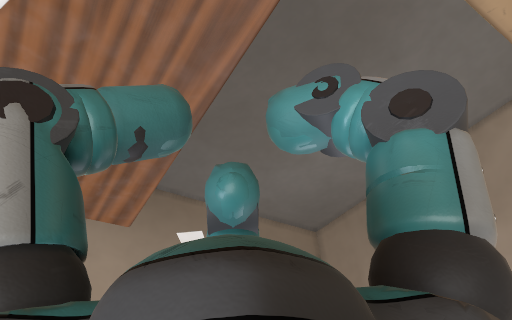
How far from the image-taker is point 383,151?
74 millimetres

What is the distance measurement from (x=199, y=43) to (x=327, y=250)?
7.339 feet

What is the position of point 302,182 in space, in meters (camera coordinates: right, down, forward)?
(0.304, 0.147, 2.134)

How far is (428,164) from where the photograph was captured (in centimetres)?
6.6

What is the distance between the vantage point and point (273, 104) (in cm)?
10.2

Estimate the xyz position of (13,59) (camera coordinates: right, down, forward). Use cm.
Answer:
(-40.2, -16.7, 54.2)

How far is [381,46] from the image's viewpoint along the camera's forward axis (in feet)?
4.63

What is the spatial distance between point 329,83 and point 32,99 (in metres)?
0.07

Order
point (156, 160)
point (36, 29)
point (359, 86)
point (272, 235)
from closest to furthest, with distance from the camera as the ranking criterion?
point (359, 86)
point (36, 29)
point (156, 160)
point (272, 235)

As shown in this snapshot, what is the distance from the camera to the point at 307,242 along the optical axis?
2.55 m

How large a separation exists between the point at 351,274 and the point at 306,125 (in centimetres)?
236.6

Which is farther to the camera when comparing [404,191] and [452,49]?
[452,49]

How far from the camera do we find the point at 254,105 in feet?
5.30

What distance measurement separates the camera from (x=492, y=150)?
170.4 cm

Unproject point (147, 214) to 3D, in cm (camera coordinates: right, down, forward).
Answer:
(-64.4, 32.3, 194.0)

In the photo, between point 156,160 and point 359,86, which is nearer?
point 359,86

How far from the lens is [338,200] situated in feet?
7.64

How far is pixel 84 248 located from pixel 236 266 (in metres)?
0.05

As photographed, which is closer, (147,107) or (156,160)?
(147,107)

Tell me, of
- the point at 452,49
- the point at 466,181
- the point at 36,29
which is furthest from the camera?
the point at 452,49

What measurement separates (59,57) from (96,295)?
1359 mm

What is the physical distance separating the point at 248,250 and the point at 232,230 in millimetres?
102

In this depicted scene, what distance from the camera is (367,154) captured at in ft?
0.28
